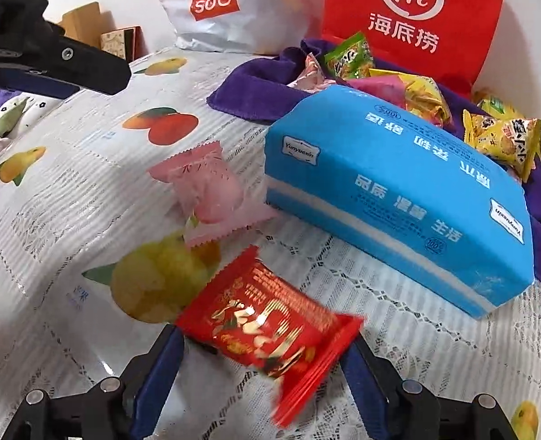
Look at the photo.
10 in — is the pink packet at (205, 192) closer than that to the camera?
yes
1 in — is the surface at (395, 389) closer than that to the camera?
no
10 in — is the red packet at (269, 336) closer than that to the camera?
yes
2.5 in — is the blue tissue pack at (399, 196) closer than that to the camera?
no
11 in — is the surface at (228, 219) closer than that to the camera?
yes
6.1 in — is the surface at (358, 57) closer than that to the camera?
no
